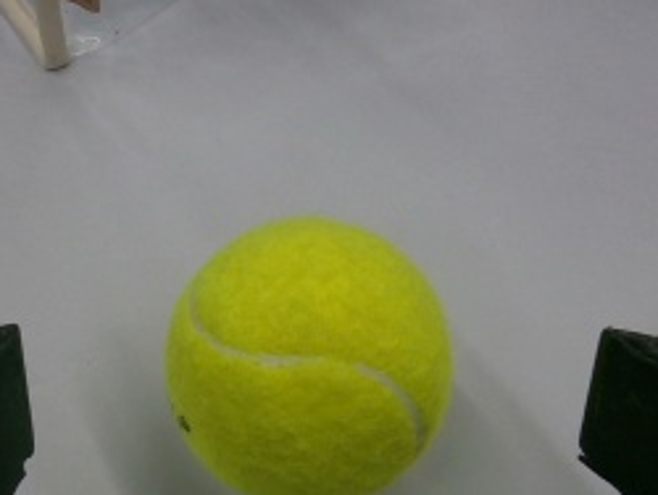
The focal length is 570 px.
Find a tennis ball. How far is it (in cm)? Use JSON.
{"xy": [309, 351], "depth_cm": 10.6}
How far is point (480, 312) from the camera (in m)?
0.188
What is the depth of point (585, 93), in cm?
24.9
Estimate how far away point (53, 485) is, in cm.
15.3
